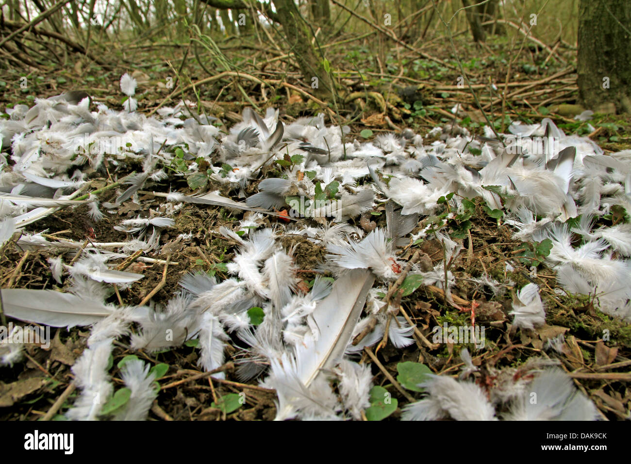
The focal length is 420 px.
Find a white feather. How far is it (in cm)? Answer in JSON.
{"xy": [138, 390], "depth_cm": 24.9}
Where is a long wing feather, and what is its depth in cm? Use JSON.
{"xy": [328, 335], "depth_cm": 28.6}
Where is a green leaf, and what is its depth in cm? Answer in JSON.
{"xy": [412, 375], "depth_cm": 26.6}
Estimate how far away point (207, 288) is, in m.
0.32
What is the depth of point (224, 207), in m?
0.40
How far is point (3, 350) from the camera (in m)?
0.26
